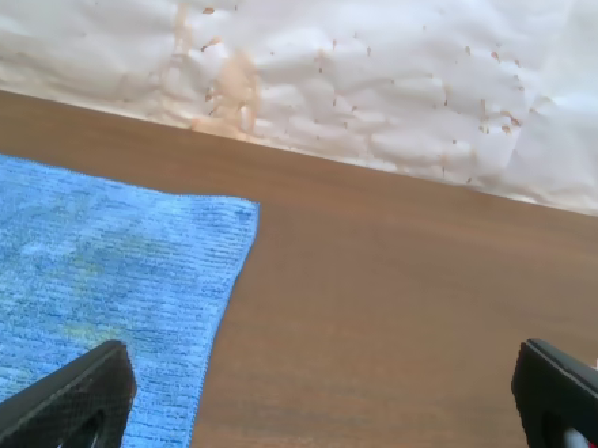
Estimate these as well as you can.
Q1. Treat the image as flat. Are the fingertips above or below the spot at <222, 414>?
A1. The fingertips appear above the spot at <222, 414> in the image.

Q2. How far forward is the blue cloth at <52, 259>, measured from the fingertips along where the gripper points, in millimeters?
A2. 201 mm more.

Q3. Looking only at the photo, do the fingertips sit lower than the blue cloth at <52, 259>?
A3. Yes.

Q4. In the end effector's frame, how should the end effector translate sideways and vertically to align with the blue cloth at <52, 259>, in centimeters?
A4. Shift 21.6 cm left and 11.6 cm down.

